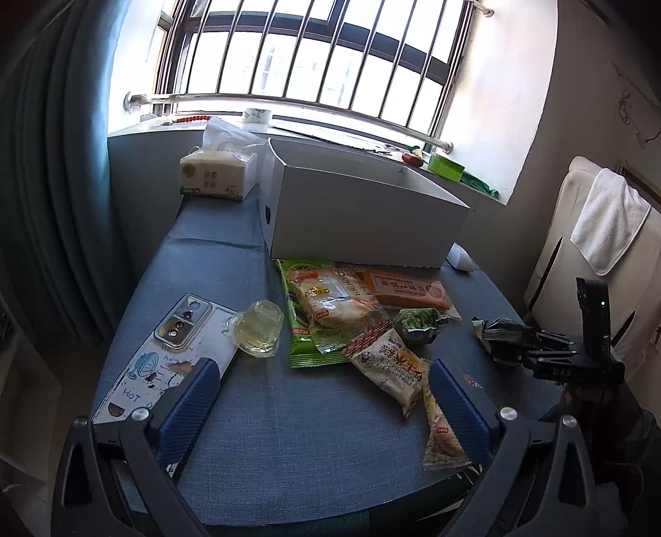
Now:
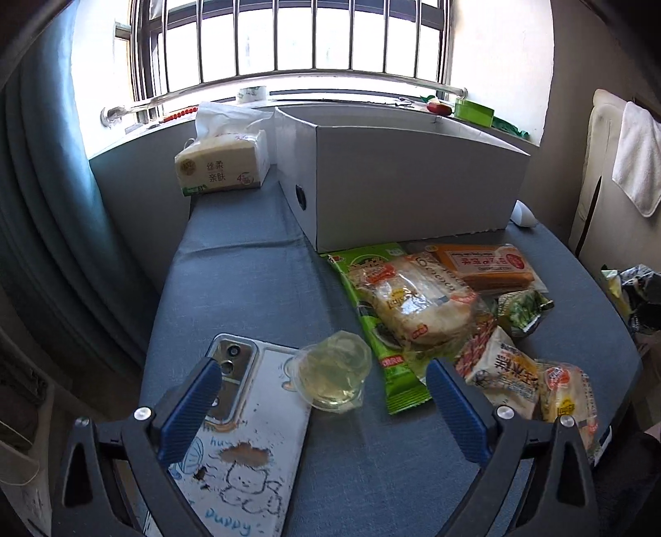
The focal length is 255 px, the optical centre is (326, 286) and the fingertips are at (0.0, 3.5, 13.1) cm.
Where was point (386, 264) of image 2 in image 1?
[314, 270]
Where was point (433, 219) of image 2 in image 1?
[367, 249]
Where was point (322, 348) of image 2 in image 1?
[250, 309]
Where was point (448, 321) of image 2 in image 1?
[346, 312]
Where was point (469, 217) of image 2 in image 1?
[404, 253]
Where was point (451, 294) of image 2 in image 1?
[355, 296]
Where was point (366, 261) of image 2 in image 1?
[303, 268]
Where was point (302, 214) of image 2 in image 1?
[266, 227]
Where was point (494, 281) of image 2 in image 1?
[408, 302]
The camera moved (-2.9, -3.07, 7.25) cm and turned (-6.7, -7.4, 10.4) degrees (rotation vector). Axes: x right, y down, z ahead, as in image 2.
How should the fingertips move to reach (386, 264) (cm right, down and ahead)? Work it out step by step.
Match in image 1: (314, 270)
Lens distortion: small
With the camera's turn undone = (314, 270) rotated by (6.7, 7.4, -10.4) degrees = (341, 239)
Parallax in x = 341 - 386 = -45 px
Pixels from centre = 341 - 326 = 15 px
Depth = (focal length · move right - pixels from centre · move ahead) / parallax = (255 · (-2.9) - 15 · 7.25) / (-45) = (-739.5 - 108.75) / (-45) = -848.25 / (-45) = 18.9 cm
Right of the camera ≈ 4.6 cm
Down from the camera ≈ -1.7 cm
Offset = (right, down, depth) - fingertips = (4.6, -1.7, 18.9) - (0.0, 3.5, 13.1) = (4.6, -5.2, 5.8) cm
Would the fingertips close on that exact spot? no
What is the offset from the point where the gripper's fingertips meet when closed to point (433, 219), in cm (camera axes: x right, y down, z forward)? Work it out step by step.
Match in image 1: (367, 249)
Lens distortion: too large to triangulate
Depth ≈ 24.5 cm
Right of the camera ≈ 11.3 cm
Down from the camera ≈ -7.0 cm
Offset = (right, down, depth) - fingertips = (11.3, -7.0, 24.5) - (0.0, 3.5, 13.1) = (11.3, -10.5, 11.4) cm
Would the fingertips close on that exact spot? no
